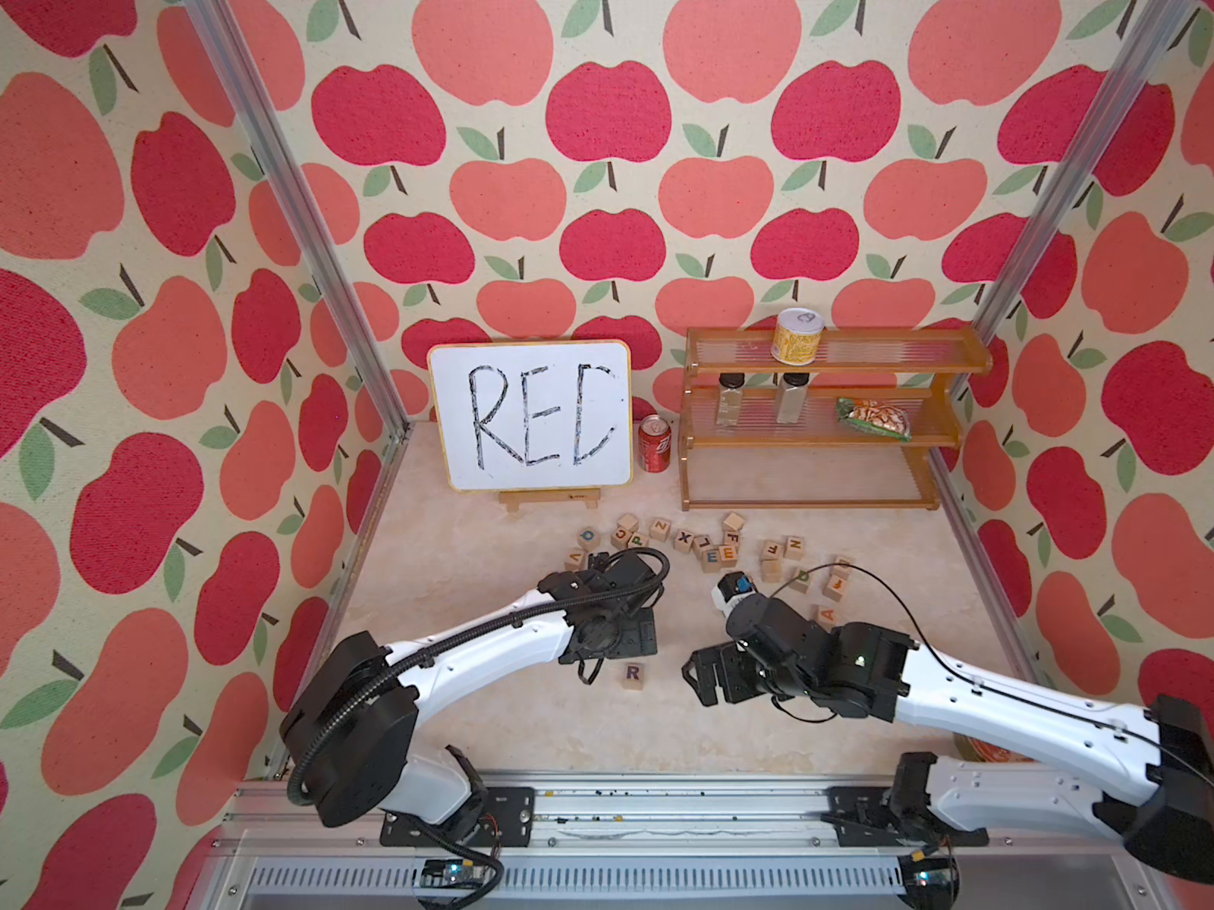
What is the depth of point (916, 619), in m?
0.553
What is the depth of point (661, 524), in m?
1.026
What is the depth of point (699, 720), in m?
0.838
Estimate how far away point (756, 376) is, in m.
1.183
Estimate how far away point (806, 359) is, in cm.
90.3
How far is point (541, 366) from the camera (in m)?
0.950
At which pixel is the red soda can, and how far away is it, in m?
(655, 434), 1.069 m
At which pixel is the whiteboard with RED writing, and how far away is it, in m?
(520, 415), 0.992 m
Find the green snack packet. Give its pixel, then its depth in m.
(887, 419), 0.952 m
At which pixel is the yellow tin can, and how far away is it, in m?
(794, 344), 0.883 m
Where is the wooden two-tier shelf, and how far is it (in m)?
(860, 426), 0.965 m
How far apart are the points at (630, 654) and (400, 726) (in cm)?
37.8
